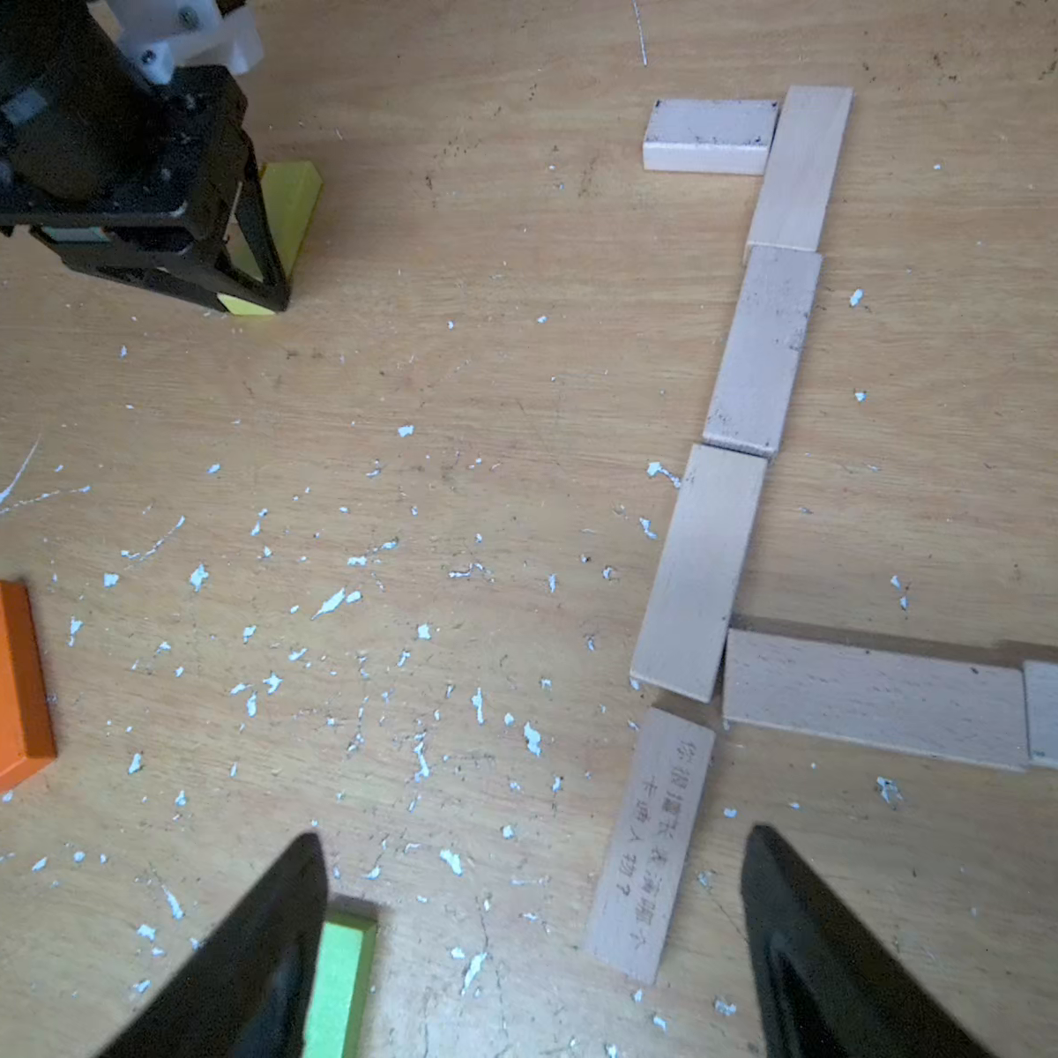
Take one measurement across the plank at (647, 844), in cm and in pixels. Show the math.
Physical span ≈ 2.4 cm
Opposite edges: (611, 835), (685, 855)
Span in pixels = √((685 - 611)² + (855 - 835)²) = 77 px
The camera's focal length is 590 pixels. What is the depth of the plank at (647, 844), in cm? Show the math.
Distance = focal length × physical span / span in pixels = 590 × 2.4 / 77 = 18.4 cm
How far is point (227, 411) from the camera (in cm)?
31.0
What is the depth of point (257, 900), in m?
0.078
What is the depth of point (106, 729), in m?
0.265
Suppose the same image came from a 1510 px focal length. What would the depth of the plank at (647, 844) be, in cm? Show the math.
Distance = focal length × physical span / span in pixels = 1510 × 2.4 / 77 = 47.1 cm
